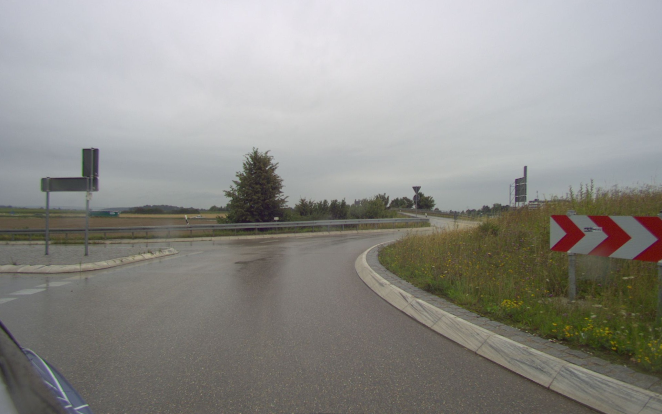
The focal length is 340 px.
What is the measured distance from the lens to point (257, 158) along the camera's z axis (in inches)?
1036

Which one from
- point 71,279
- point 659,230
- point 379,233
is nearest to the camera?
point 659,230

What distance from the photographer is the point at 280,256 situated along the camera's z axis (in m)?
12.2

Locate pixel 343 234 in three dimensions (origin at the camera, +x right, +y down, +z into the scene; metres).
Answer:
(1.23, 1.93, 23.86)

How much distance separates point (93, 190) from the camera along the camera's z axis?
11261 millimetres

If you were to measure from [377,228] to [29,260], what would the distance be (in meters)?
21.6

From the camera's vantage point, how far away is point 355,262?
9893mm

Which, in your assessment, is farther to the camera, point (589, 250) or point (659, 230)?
point (589, 250)

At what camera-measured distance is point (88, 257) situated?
11143 millimetres

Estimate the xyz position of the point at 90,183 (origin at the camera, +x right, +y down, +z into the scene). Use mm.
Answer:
(-7636, -711, 11156)

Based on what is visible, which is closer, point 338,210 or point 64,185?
point 64,185

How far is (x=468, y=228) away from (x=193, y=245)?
15.5m

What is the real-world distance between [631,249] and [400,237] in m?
10.2

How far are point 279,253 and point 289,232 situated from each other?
408 inches

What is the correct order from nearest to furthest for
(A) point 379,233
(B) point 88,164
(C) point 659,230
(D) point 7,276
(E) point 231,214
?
1. (C) point 659,230
2. (D) point 7,276
3. (B) point 88,164
4. (A) point 379,233
5. (E) point 231,214

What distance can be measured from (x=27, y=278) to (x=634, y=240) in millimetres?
12680

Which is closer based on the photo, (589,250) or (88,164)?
(589,250)

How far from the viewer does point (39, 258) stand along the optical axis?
1077cm

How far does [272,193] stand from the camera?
26652 mm

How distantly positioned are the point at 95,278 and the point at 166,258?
11.0 ft

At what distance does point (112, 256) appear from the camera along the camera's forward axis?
11.2 m

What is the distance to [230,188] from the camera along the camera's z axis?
26693 mm

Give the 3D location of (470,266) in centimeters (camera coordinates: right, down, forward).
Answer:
(290, 118, 690)
